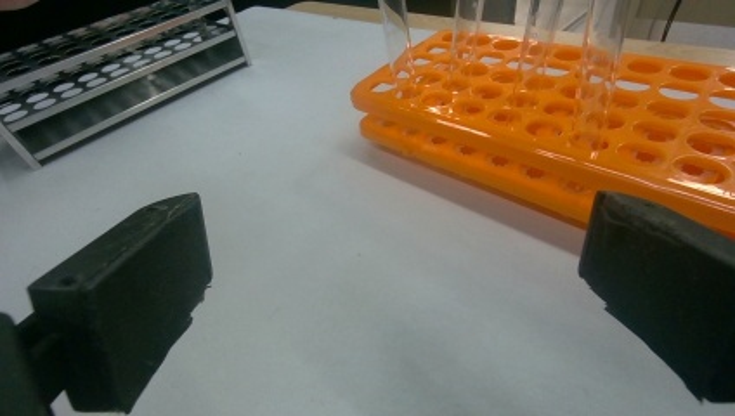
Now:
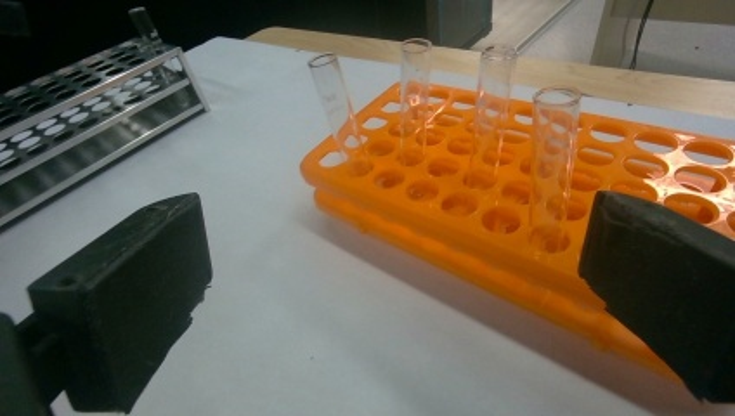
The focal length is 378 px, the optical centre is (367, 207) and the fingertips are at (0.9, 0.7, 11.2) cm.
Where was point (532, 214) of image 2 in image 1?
[574, 123]
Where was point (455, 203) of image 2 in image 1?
[499, 117]
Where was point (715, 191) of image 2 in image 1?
out of view
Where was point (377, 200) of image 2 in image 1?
[425, 116]
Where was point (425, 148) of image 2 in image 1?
[471, 78]
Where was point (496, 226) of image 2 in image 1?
[540, 131]
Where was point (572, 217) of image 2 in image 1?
[612, 126]
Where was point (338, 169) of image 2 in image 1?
[389, 93]
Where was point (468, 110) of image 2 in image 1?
[511, 51]
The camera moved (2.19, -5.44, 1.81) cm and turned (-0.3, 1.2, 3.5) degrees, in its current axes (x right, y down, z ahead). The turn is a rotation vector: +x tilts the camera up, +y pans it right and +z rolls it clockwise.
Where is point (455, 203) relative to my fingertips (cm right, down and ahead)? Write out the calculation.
In image 1: (499, 117)
Lens distortion: small
Corrected for the turn = (499, 117) rotated by (0.3, -1.2, -3.5) degrees = (485, 108)
Parallax in y = 108 - 203 = -95 px
Pixels from centre = 108 - 207 = -99 px
Depth = (focal length * move down - pixels from centre * move ahead) / parallax = (378 * (-5.44) - (-99) * 1.81) / (-95) = (-2056.32 - (-179.19)) / (-95) = -1877.13 / (-95) = 19.8 cm
Right of the camera = (x - centre x) * depth / focal length = (455 - 367) * 19.8 / 378 = 4.6 cm
Down from the camera = (y - centre y) * depth / focal length = (203 - 207) * 19.8 / 378 = -0.2 cm
Offset = (right, down, depth) - fingertips = (4.6, -0.2, 19.8) - (0.9, 0.7, 11.2) = (3.7, -0.9, 8.6) cm
Between the fingers? no
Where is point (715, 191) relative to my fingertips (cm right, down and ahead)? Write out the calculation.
In image 1: out of view, so can't triangulate
Depth: about 17.7 cm
Right of the camera: about 16.5 cm
Down from the camera: about -0.8 cm
Offset = (right, down, depth) - fingertips = (16.5, -0.8, 17.7) - (0.9, 0.7, 11.2) = (15.6, -1.5, 6.5) cm
Between the fingers? no
